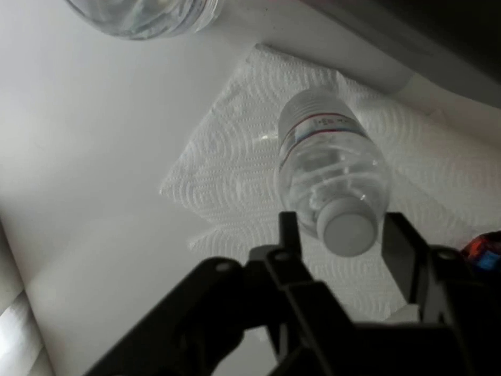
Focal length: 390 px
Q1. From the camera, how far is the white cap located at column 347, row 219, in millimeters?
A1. 160 mm

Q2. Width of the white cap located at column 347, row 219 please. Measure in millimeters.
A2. 25 mm

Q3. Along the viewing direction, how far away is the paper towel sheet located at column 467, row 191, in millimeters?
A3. 349 mm

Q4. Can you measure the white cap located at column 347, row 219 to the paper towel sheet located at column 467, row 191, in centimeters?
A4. 23.9 cm

